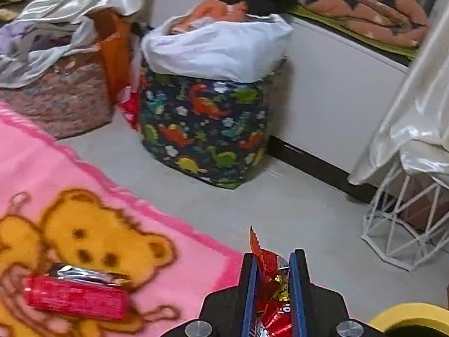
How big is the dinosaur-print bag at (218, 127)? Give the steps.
Actual size ≈ 49.0 cm
Edges: (139, 123), (267, 131)
Apparent size = √((267 - 139)² + (131 - 123)²) = 128 px
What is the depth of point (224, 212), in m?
1.198
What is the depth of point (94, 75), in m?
1.201
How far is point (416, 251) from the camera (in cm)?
131.4
